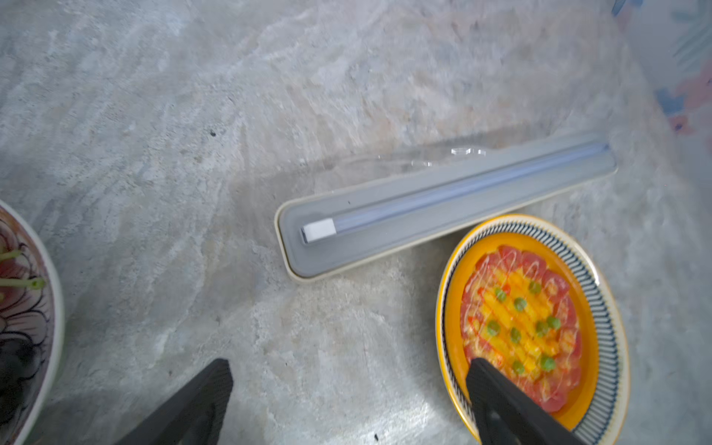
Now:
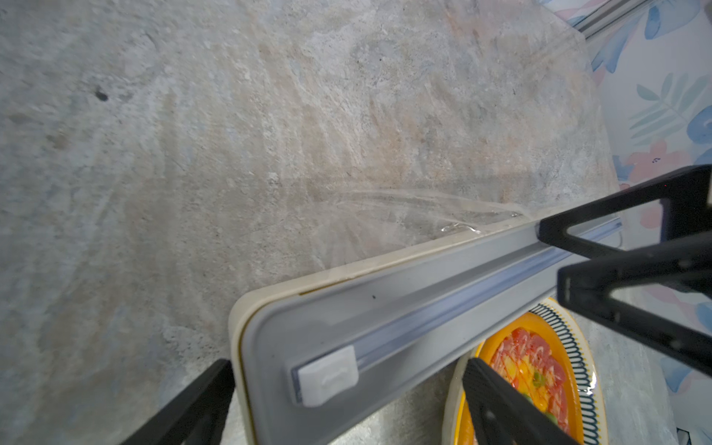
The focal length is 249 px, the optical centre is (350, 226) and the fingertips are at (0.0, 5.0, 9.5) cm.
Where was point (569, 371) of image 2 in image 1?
[573, 281]
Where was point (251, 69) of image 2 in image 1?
[283, 101]
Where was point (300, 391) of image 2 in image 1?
[305, 236]
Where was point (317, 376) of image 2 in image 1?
[311, 228]
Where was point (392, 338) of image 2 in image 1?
[362, 219]
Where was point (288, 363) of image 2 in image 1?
[300, 227]
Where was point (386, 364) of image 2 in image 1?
[362, 235]
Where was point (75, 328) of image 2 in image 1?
[214, 245]
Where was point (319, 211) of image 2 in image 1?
[331, 176]
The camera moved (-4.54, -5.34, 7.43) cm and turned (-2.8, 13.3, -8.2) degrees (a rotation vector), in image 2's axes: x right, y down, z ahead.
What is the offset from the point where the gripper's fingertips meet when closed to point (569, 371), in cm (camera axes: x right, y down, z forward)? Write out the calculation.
In image 1: (573, 281)
Lens distortion: small
Without the rotation = (573, 281) rotated by (2.8, -13.3, 8.2) degrees = (477, 284)
Disparity in x = 477 - 569 = -92 px
Pixels from centre = 477 - 350 = 127 px
Depth = (focal length * move right - pixels from centre * move ahead) / disparity = (249 * (-4.54) - 127 * 7.43) / (-92) = (-1130.46 - 943.61) / (-92) = -2074.07 / (-92) = 22.5 cm
Right of the camera: about 19.9 cm
Down from the camera: about 12.3 cm
From the fingertips = (right, down, depth) - fingertips = (19.9, 12.3, 22.5) - (0.0, 5.0, 9.5) = (19.9, 7.3, 13.0) cm
Between the fingers? no
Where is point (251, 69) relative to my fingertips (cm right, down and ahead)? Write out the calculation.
In image 1: (283, 101)
Lens distortion: small, but non-square pixels can throw off triangulation
Depth: about 15.3 cm
Right of the camera: about -6.1 cm
Down from the camera: about -9.0 cm
From the fingertips = (right, down, depth) - fingertips = (-6.1, -9.0, 15.3) - (0.0, 5.0, 9.5) = (-6.1, -14.0, 5.8) cm
Between the fingers? no
